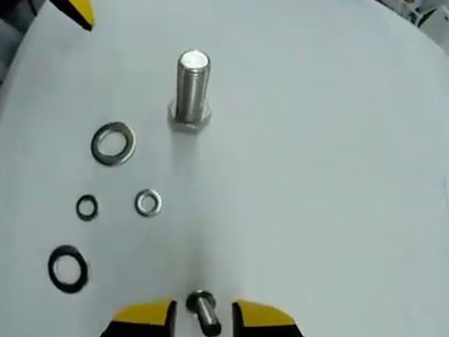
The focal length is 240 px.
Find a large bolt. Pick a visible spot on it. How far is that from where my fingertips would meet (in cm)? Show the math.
Where the fingertips would meet: at (201, 308), depth ~ 12.5 cm
Large bolt: at (191, 91), depth ~ 13.5 cm
Forward = object depth - fingertip depth = 13.5 - 12.5 = 1.0 cm
Right of the fingertips ~ -0.6 cm
Down from the fingertips ~ -12.6 cm
Straight-line distance = sqrt(forward**2 + right**2 + down**2) = sqrt(1.0**2 + (-0.6)**2 + (-12.6)**2) = 12.7 cm
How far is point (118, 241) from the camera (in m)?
0.161
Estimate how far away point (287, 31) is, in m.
0.217
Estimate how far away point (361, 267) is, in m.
0.169
